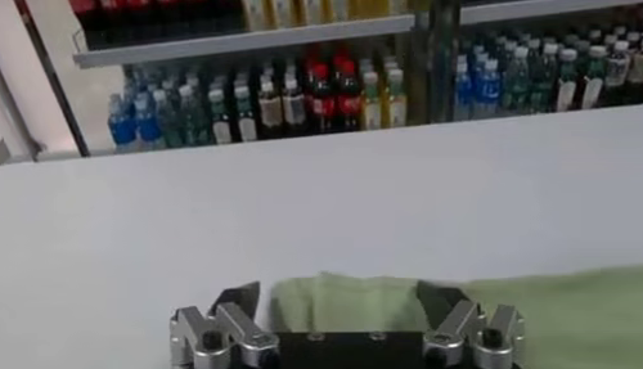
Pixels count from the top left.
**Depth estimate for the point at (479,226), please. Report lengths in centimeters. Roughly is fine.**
27 cm.

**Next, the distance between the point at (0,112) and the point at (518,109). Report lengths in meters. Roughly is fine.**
2.06 m.

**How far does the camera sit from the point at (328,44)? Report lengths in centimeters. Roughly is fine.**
130 cm.

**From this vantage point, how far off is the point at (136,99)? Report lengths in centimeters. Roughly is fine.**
122 cm.

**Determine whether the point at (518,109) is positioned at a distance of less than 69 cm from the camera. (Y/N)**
N.

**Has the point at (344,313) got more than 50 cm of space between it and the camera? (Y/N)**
N.

